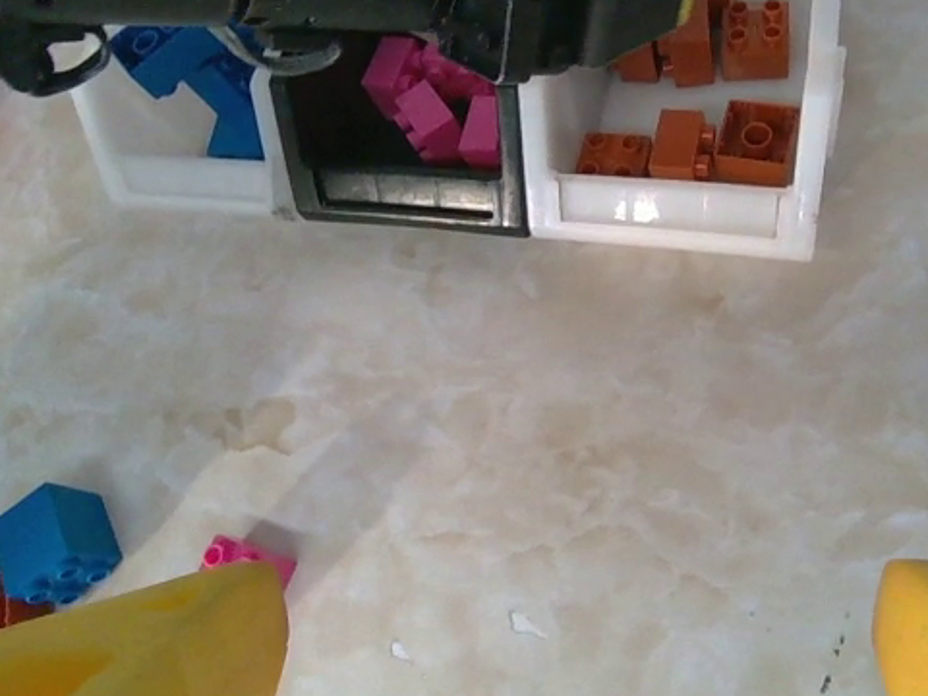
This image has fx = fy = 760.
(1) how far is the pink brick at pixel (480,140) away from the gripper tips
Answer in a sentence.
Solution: The gap between the jaw tips and the pink brick at pixel (480,140) is about 29.1 centimeters.
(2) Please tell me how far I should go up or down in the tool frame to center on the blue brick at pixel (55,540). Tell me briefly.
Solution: Move the gripper 15.9 centimeters down.
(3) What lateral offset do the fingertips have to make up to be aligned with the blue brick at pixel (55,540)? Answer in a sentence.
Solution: Relative to the jaws, the side-to-side position of the blue brick at pixel (55,540) is 22.6 centimeters left.
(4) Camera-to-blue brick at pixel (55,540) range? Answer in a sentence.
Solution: The distance between the lens and the blue brick at pixel (55,540) is 32.6 centimeters.
